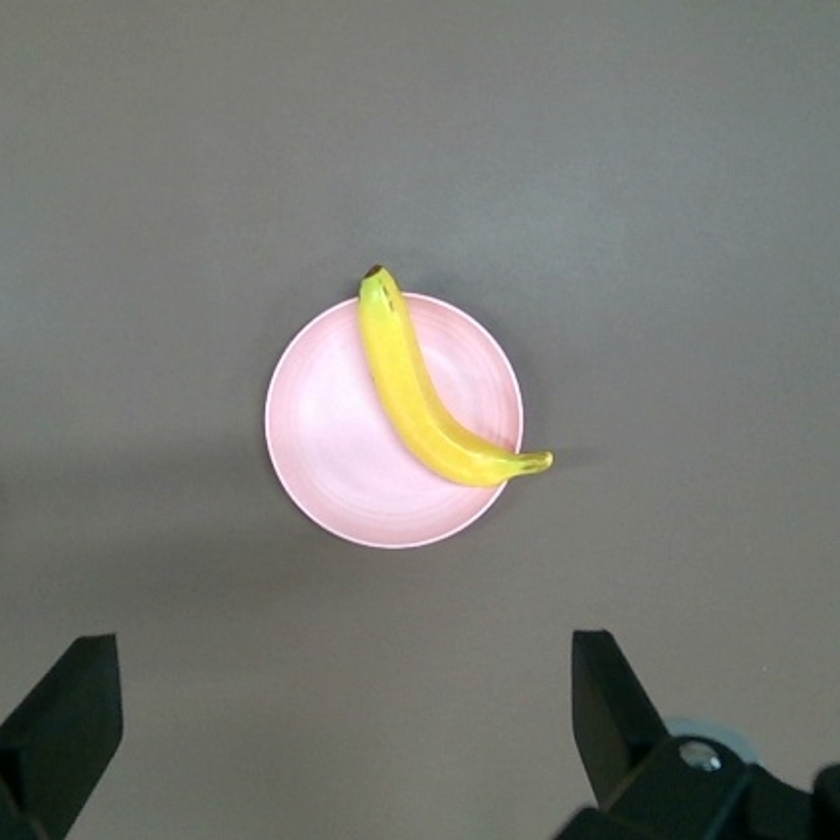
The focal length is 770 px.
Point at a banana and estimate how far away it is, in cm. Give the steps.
Location: (424, 397)
Edges: (358, 316), (507, 481)
Size in pixels = sqrt((507 - 358)^2 + (481 - 316)^2) = 222 px
True size ≈ 16.5 cm
Distance = focal length * true size / size in pixels = 770 * 16.5 / 222 = 57.2 cm
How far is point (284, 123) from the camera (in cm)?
59.4
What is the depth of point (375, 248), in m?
0.600
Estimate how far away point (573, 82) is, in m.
0.590
